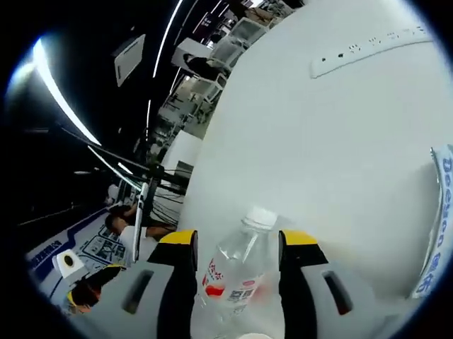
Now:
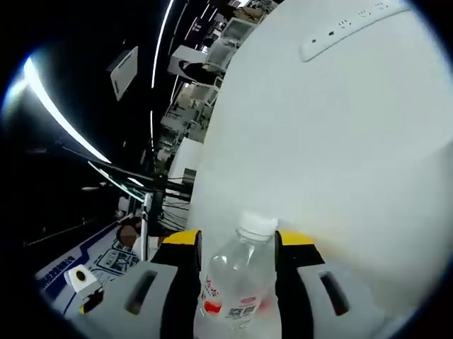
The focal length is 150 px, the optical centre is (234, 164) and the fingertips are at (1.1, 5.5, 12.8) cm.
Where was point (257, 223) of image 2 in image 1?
[260, 213]
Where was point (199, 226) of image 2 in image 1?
[195, 221]
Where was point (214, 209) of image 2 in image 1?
[211, 206]
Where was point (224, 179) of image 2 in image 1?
[223, 178]
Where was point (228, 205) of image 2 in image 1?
[227, 203]
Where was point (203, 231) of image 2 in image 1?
[199, 230]
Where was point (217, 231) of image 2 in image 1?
[215, 230]
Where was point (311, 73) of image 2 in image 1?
[319, 89]
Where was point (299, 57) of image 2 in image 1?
[307, 73]
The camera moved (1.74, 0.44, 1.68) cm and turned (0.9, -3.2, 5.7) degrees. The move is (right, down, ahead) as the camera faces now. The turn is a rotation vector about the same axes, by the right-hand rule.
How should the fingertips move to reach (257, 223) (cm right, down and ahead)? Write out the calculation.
In image 1: (260, 213)
Lens distortion: small
Without the rotation = (260, 213) rotated by (-0.9, 3.2, -5.7) degrees = (274, 213)
Disparity in x = 274 - 257 = 17 px
Pixels from centre = 274 - 234 = 40 px
Depth = (focal length * move right - pixels from centre * move ahead) / disparity = (150 * 1.74 - 40 * 1.68) / 17 = (261 - 67.2) / 17 = 193.8 / 17 = 11.4 cm
Right of the camera: about 1.8 cm
Down from the camera: about 4.8 cm
Offset = (right, down, depth) - fingertips = (1.8, 4.8, 11.4) - (1.1, 5.5, 12.8) = (0.7, -0.7, -1.4) cm
Would closing now pinch that exact spot? yes
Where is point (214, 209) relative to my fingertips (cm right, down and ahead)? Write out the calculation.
In image 1: (211, 206)
Lens distortion: small
Without the rotation = (211, 206) rotated by (-0.9, 3.2, -5.7) degrees = (224, 210)
Disparity in x = 224 - 214 = 10 px
Pixels from centre = 224 - 234 = -10 px
Depth = (focal length * move right - pixels from centre * move ahead) / disparity = (150 * 1.74 - (-10) * 1.68) / 10 = (261 - (-16.8)) / 10 = 277.8 / 10 = 27.8 cm
Right of the camera: about -4.0 cm
Down from the camera: about 8.6 cm
Offset = (right, down, depth) - fingertips = (-4.0, 8.6, 27.8) - (1.1, 5.5, 12.8) = (-5.1, 3.1, 15.0) cm
Would closing now pinch that exact spot? no
